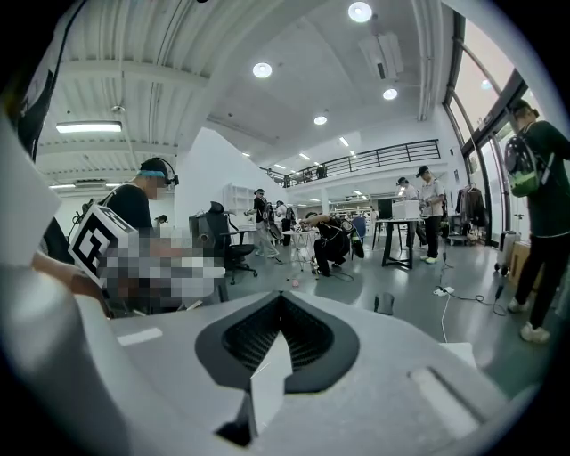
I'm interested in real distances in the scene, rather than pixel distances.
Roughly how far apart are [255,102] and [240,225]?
479.0cm

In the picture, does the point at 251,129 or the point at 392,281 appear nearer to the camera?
the point at 392,281

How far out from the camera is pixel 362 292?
3.991ft

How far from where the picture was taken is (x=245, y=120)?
5034mm

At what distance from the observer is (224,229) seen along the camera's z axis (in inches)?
80.27

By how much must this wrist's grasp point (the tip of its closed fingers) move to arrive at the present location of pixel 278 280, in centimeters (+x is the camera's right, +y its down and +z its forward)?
(-7.3, 68.0, 156.5)

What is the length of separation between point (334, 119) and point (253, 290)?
6.830m

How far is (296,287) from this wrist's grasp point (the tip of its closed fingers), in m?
1.553

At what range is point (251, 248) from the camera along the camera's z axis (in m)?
1.933

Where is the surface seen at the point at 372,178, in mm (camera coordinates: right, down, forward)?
(3412, -1788, 4500)

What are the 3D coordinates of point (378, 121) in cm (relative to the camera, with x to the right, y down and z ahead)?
(393.6, -434.5, 412.4)

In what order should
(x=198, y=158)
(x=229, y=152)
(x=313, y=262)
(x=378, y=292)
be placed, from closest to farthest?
(x=378, y=292) < (x=313, y=262) < (x=198, y=158) < (x=229, y=152)

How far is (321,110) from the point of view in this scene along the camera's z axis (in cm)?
447.2

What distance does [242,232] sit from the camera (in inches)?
85.29

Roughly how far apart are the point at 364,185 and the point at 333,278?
16.356 ft

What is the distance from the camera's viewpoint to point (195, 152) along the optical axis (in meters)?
2.609

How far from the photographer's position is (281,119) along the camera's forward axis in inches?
201.62

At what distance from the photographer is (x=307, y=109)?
14.711ft

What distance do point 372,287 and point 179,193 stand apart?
3.504 m

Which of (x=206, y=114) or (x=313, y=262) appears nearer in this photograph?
(x=206, y=114)

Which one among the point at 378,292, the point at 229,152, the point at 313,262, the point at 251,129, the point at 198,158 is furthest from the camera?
the point at 251,129

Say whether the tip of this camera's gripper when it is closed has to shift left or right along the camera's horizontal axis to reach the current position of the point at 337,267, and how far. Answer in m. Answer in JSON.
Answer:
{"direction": "right", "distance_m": 0.846}

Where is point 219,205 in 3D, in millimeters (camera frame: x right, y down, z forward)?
(-1000, -301, 1943)

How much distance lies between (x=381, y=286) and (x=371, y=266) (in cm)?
62.4

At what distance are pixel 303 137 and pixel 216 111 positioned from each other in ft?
13.869

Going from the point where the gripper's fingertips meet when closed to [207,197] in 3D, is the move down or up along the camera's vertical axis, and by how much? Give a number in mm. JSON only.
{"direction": "up", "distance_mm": 724}

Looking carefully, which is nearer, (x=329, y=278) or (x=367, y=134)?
(x=329, y=278)
